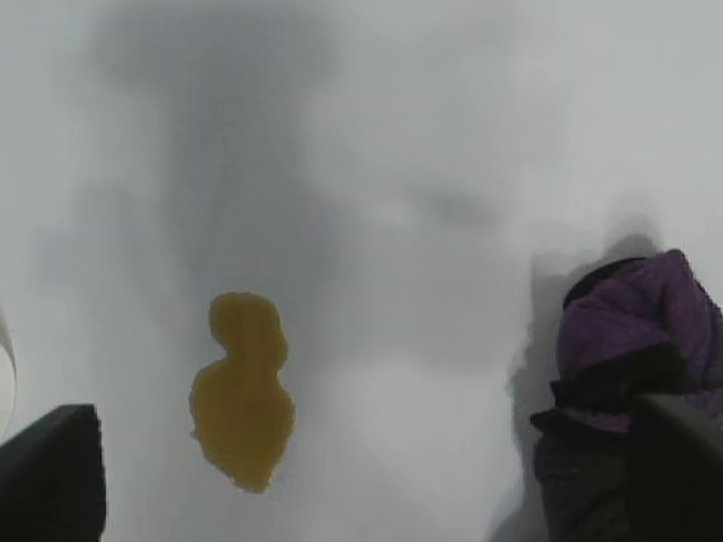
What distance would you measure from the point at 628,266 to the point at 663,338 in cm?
3.0

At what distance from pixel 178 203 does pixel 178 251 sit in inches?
0.74

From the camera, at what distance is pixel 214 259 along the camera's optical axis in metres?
0.295

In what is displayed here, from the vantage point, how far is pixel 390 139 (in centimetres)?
27.4

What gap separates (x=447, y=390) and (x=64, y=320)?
0.529 ft

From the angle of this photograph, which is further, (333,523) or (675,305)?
(333,523)

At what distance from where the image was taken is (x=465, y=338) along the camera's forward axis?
0.865ft

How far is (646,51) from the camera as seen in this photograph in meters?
0.248

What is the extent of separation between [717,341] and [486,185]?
87 millimetres

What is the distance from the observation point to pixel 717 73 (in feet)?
0.791

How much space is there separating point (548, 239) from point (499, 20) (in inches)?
3.04

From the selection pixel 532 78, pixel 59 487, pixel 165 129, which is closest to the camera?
pixel 59 487

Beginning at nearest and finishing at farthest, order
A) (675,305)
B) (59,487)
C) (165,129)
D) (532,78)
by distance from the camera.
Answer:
(59,487) < (675,305) < (532,78) < (165,129)

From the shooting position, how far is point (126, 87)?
0.309 metres

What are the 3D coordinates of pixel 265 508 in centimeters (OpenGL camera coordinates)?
(-3.6, -8.8, -28.5)

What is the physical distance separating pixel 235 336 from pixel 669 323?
15.3 centimetres

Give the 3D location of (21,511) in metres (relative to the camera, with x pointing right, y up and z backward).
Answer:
(-0.041, -0.029, -0.094)

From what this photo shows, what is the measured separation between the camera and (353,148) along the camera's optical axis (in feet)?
0.913

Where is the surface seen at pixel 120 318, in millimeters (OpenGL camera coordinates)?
(-97, -19, -308)

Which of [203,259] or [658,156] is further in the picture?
[203,259]

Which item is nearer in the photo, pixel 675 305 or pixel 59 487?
pixel 59 487

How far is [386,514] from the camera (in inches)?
10.64

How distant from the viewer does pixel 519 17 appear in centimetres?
26.0
